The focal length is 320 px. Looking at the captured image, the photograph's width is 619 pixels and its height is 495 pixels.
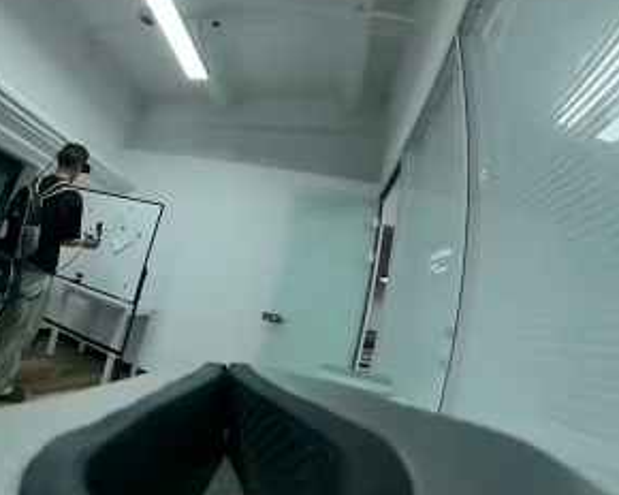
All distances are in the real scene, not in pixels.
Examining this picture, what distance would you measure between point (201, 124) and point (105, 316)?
2541mm

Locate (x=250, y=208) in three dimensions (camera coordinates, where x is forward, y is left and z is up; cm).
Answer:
(338.9, 61.8, 41.8)

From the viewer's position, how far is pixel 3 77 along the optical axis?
172.4cm

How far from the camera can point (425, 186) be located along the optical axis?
173.4cm

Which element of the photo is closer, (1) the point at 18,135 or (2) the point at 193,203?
(1) the point at 18,135

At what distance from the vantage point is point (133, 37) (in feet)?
8.677

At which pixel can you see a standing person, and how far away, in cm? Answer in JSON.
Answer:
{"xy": [37, 269], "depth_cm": 158.4}

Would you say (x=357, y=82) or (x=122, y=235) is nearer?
(x=122, y=235)

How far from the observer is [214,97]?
3.422 meters

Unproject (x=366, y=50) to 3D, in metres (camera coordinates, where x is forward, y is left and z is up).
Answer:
(2.714, -0.595, 1.793)

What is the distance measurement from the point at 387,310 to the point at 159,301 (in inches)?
92.10

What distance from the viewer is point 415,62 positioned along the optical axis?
7.135ft

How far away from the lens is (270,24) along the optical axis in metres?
2.593

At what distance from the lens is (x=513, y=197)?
32.24 inches

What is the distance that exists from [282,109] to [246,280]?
6.781ft

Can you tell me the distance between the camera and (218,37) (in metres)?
2.761

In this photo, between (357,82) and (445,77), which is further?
(357,82)

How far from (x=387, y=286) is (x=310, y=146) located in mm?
1962
